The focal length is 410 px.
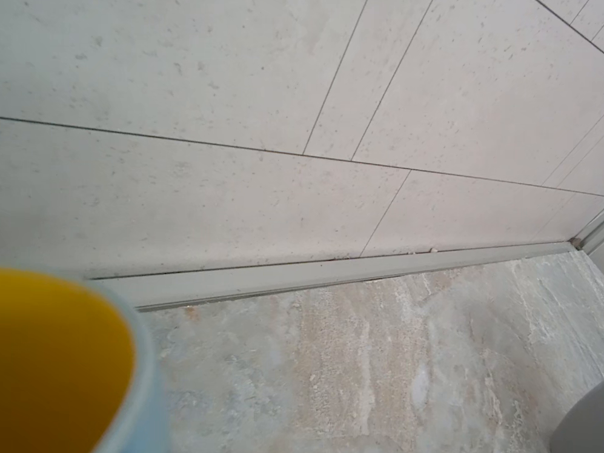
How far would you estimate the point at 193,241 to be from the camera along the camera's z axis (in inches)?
10.53

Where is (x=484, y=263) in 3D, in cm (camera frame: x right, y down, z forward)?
(19.2, 3.6, 39.7)

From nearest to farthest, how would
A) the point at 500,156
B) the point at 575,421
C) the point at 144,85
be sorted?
the point at 144,85 → the point at 575,421 → the point at 500,156

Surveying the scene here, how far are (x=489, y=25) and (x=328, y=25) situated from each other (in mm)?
106

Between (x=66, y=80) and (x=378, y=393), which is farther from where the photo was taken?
(x=378, y=393)

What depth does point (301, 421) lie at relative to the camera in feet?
0.694

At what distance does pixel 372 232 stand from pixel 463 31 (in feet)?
0.518

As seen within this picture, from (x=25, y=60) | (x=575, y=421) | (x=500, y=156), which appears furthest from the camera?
(x=500, y=156)

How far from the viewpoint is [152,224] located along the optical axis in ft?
0.811

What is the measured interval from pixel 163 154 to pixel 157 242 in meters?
0.058

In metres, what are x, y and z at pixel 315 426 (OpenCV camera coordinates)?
(0.008, 0.102, 0.213)

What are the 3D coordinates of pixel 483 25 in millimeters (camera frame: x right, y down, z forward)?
(108, -110, 239)

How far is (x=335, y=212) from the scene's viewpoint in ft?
1.002

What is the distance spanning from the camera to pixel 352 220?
1.051 feet

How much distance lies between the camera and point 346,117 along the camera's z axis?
0.817 feet

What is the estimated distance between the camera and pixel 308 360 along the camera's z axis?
240mm

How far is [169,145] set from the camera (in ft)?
0.717

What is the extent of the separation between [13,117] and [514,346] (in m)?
0.354

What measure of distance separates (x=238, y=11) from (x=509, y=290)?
13.29 inches

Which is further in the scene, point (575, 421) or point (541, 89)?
point (541, 89)

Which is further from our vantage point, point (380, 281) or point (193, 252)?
point (380, 281)

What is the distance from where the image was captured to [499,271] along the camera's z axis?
0.400 m

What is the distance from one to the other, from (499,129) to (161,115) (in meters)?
0.249
